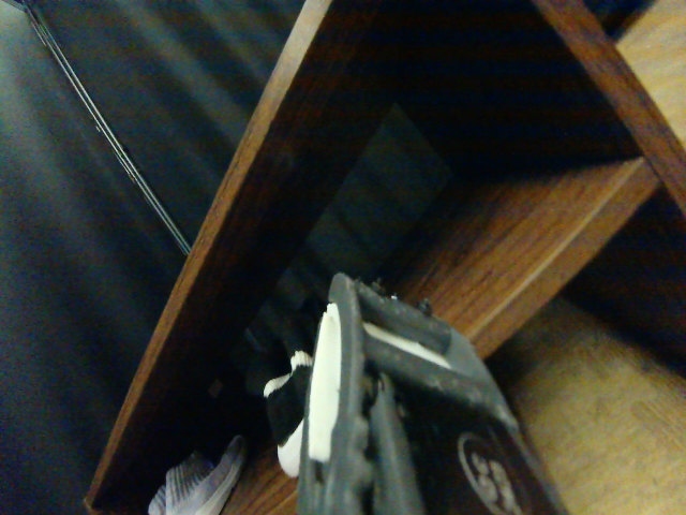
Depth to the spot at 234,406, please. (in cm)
35.9 centimetres
